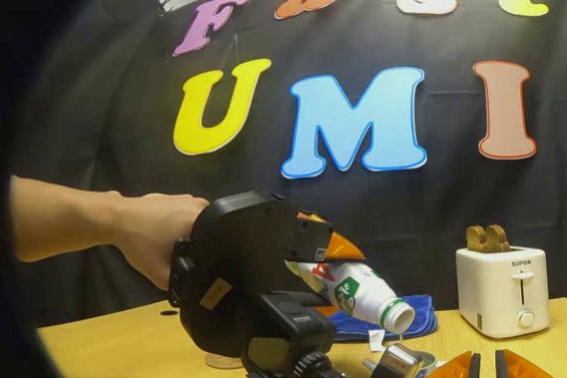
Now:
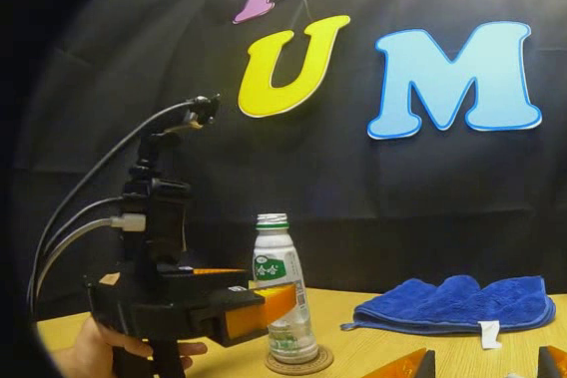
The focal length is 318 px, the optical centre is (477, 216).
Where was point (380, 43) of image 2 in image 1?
[294, 88]
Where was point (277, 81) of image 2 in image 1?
[206, 120]
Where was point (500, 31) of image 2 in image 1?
[397, 77]
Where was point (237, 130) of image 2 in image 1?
[172, 166]
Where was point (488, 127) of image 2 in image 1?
[381, 167]
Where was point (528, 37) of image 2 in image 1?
[421, 82]
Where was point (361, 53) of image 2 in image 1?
[279, 96]
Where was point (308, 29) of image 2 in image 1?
[235, 70]
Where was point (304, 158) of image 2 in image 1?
[229, 193]
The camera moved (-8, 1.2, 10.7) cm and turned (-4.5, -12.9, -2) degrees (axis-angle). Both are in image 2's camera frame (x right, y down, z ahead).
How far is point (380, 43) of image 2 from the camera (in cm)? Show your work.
Match in image 1: (294, 88)
Lens distortion: too large to triangulate
Estimated depth ≈ 64.9 cm
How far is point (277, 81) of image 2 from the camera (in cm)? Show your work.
Match in image 1: (206, 120)
Lens distortion: too large to triangulate
Estimated depth ≈ 62.1 cm
